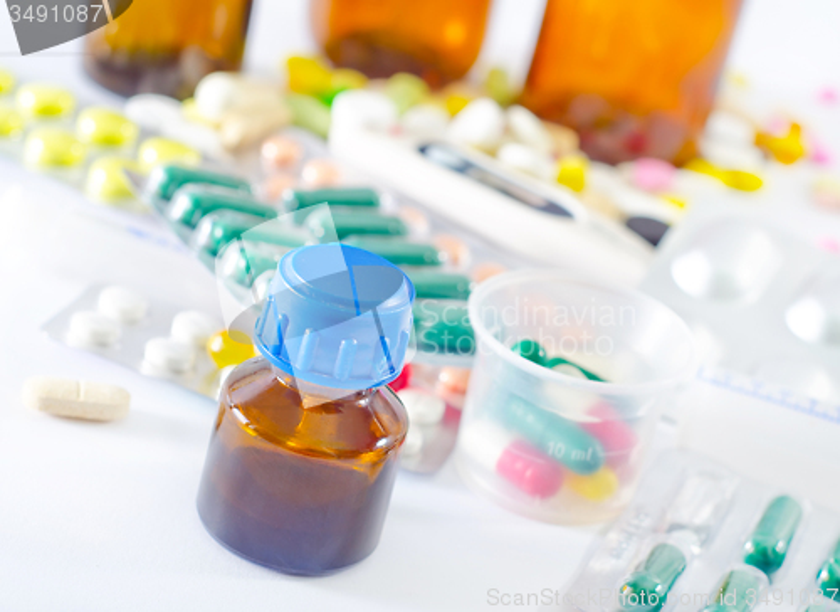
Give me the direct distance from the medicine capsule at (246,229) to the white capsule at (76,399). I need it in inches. approximately 2.3 inches
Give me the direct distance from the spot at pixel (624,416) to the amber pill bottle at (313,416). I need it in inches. approximately 2.4 inches
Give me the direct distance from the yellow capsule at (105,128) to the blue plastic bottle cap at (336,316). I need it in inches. approximately 6.1 inches
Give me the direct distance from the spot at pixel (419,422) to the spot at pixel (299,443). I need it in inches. approximately 2.1 inches
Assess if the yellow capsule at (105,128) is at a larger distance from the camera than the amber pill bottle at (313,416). yes
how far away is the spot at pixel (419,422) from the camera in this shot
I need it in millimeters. approximately 283 millimeters
